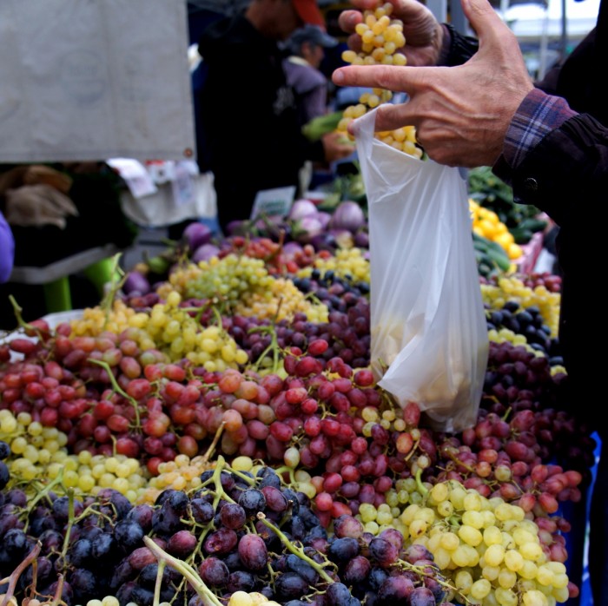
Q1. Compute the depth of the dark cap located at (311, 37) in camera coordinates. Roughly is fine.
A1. 12 feet.

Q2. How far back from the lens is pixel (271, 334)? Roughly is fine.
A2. 4 feet.

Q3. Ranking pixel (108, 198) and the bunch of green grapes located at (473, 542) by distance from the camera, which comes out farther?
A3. Pixel (108, 198).

